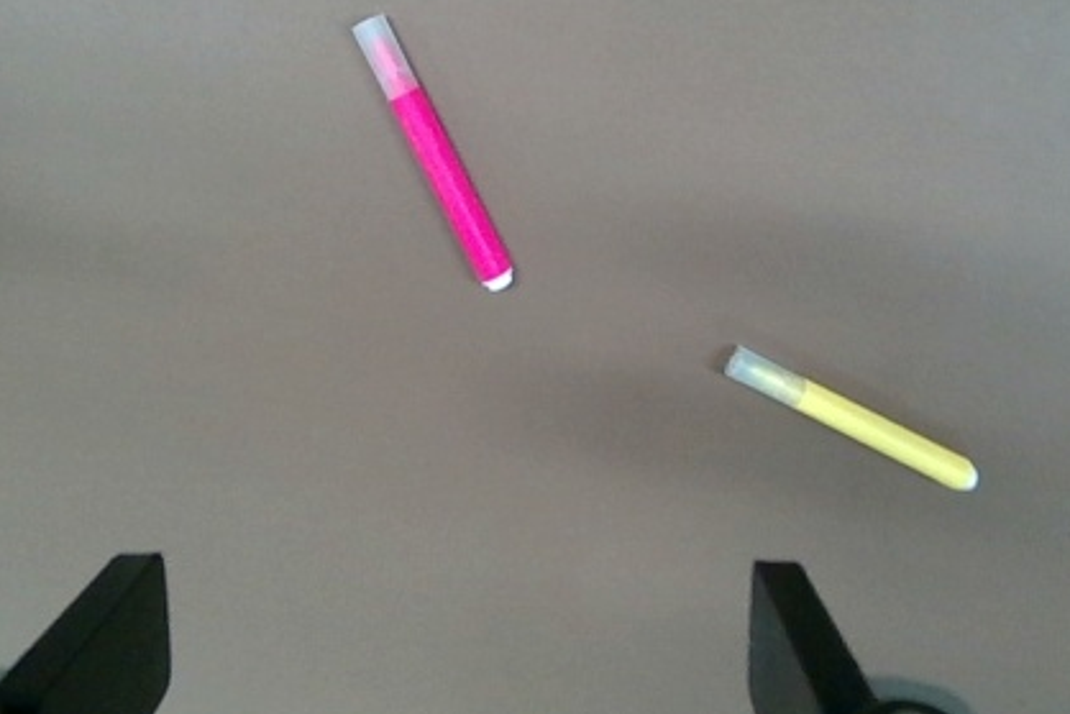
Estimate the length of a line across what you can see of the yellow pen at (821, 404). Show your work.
Real size ~ 13.5 cm
Edges: (728, 357), (977, 482)
Apparent size = sqrt((977 - 728)**2 + (482 - 357)**2) = 279 px
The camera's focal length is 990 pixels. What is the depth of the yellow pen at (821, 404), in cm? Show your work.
Depth = focal length * real size / apparent size = 990 * 13.5 / 279 = 47.9 cm
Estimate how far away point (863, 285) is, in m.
0.460
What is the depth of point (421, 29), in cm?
43.6
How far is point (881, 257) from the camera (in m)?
0.457
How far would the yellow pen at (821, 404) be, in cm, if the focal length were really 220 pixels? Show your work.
Depth = focal length * real size / apparent size = 220 * 13.5 / 279 = 10.6 cm
